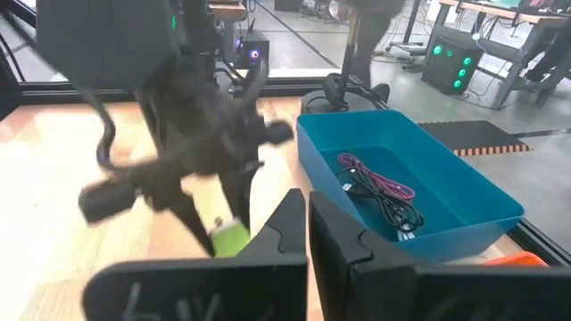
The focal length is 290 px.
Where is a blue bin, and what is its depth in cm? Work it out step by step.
Location: (470, 212)
Endpoints: (307, 115), (489, 246)
Size in pixels = √((489 - 307)² + (246 - 115)²) = 224 px
Actual size ≈ 29.0 cm
Distance = focal length · actual size / size in pixels = 290 · 29.0 / 224 = 37.5 cm
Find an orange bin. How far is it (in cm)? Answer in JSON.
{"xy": [520, 257], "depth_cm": 26.6}
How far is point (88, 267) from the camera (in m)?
0.29
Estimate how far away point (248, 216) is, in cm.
27.8
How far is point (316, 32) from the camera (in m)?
4.34
